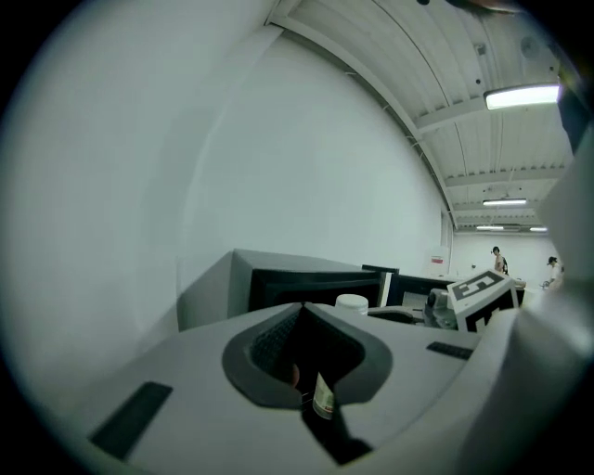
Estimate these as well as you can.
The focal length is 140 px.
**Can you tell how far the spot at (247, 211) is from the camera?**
51.2 cm

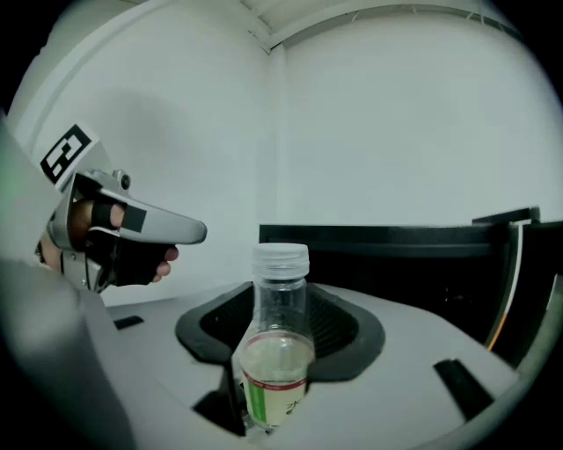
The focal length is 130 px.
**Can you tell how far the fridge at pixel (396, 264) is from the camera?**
11.9 cm

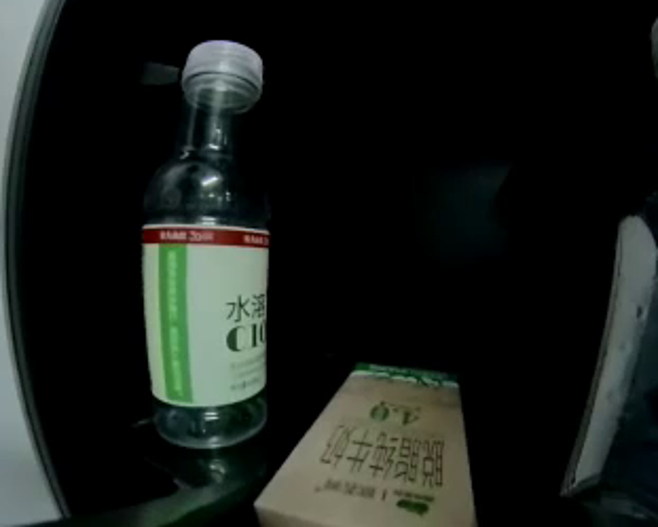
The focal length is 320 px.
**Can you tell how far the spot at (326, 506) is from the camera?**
6.3 cm

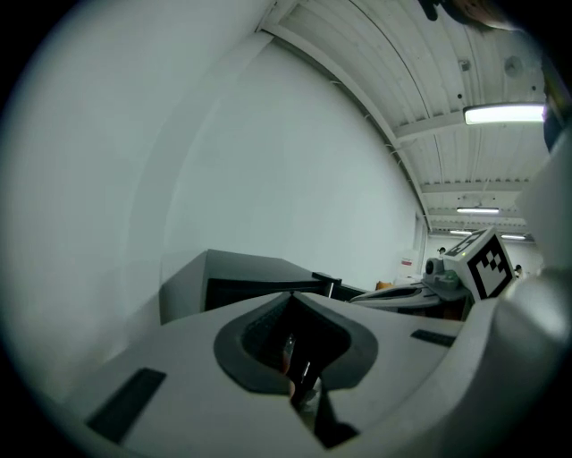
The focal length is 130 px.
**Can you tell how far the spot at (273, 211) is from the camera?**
69.0 cm

